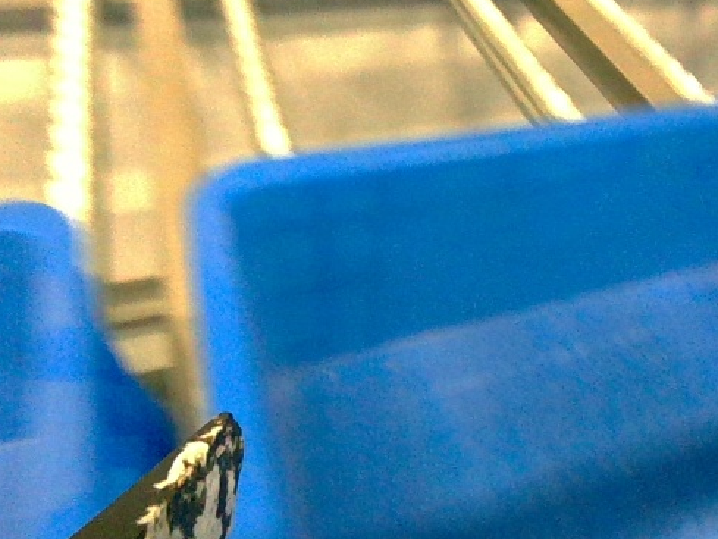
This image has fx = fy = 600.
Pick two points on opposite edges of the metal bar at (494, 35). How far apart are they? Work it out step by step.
True size ~ 4.5 cm
Edges: (479, 48), (509, 24)
Size in pixels = sqrt((509 - 479)**2 + (48 - 24)**2) = 38 px
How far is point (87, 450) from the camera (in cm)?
17.1
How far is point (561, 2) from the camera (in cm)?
72.3
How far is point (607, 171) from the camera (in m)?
0.313
